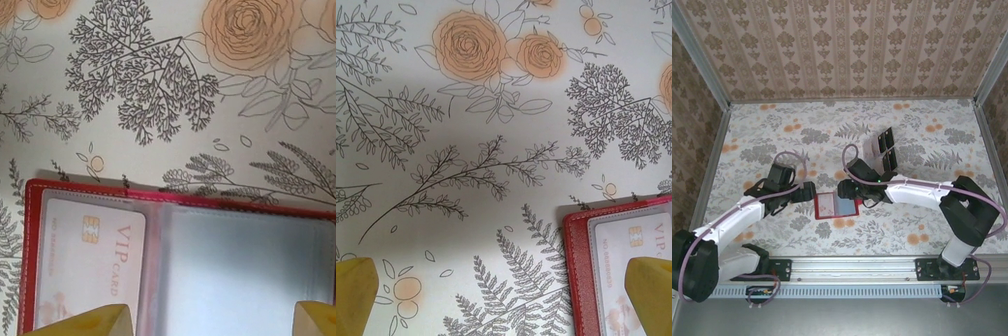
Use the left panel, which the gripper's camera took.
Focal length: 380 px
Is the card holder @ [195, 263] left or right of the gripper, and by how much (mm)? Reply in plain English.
Approximately 6 millimetres left.
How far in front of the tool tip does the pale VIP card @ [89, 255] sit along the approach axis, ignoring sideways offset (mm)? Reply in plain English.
Something like 68 millimetres.
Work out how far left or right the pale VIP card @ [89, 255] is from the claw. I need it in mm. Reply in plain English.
That's 53 millimetres left.
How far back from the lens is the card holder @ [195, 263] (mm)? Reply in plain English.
Maybe 154 millimetres.
